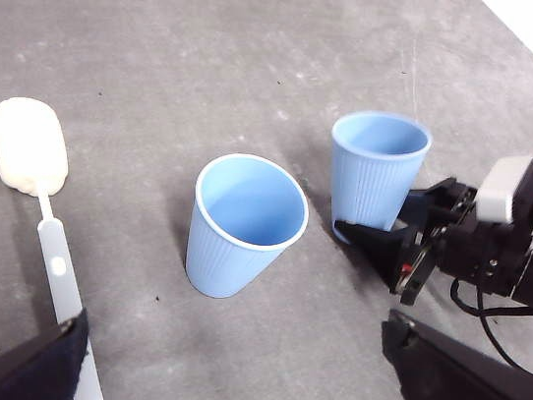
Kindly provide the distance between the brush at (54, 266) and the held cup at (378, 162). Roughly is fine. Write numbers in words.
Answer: Two hundred sixty-eight millimetres
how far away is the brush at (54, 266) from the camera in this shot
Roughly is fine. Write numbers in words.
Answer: Three hundred thirty-eight millimetres
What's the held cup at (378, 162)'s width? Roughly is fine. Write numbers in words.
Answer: Seventy-four millimetres
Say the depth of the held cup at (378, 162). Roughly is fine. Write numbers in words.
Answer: Three hundred sixty-seven millimetres
